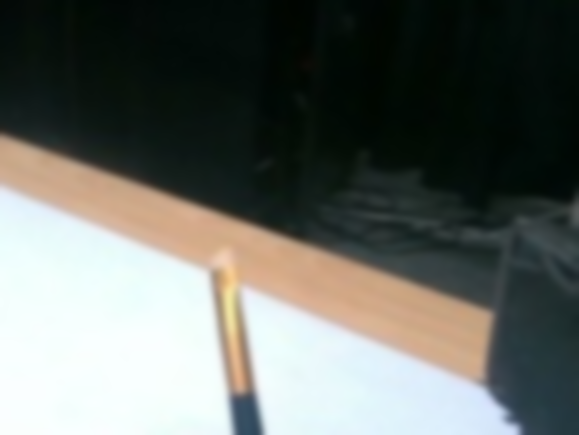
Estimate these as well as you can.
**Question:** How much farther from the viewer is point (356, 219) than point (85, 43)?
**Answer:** 61 cm

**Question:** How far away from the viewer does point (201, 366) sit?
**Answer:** 37 cm

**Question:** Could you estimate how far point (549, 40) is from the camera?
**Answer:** 199 cm

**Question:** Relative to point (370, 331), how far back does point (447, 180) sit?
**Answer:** 180 cm

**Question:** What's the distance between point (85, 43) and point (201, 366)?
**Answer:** 126 cm

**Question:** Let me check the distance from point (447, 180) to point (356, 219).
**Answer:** 30 cm

